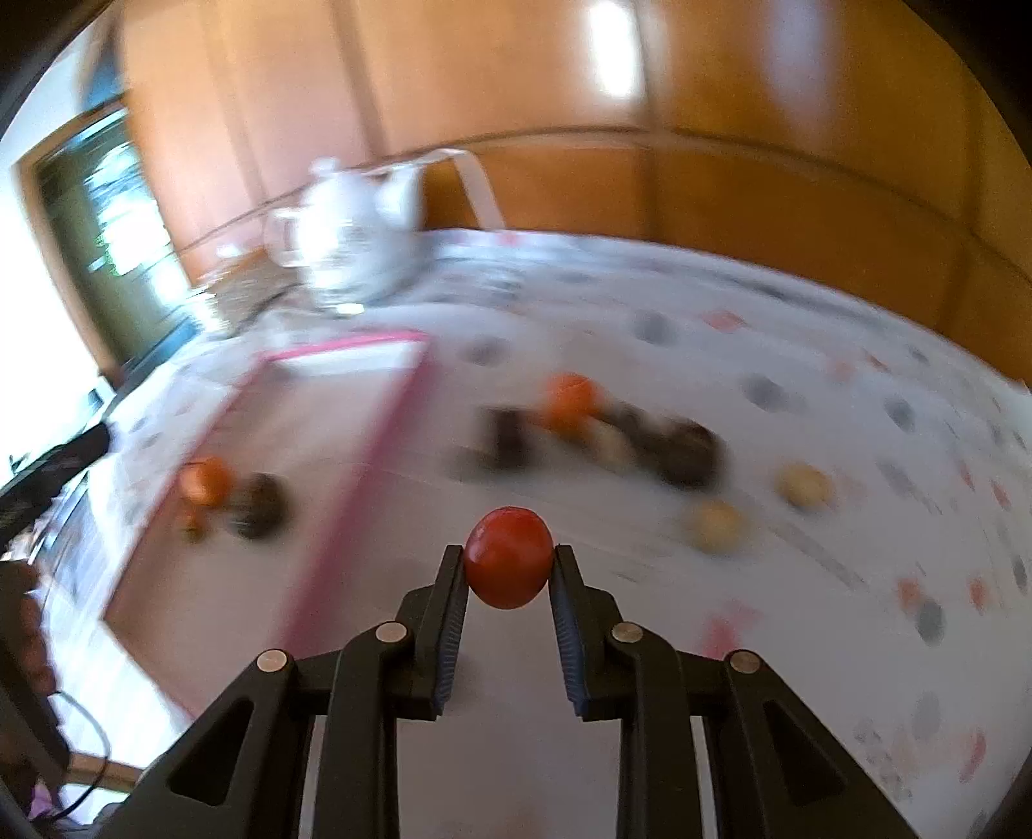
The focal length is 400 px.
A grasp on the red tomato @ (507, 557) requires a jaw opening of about 2.6 cm.
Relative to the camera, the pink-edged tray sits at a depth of 29.0 cm.
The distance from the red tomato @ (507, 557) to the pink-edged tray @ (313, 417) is 24.6 cm.
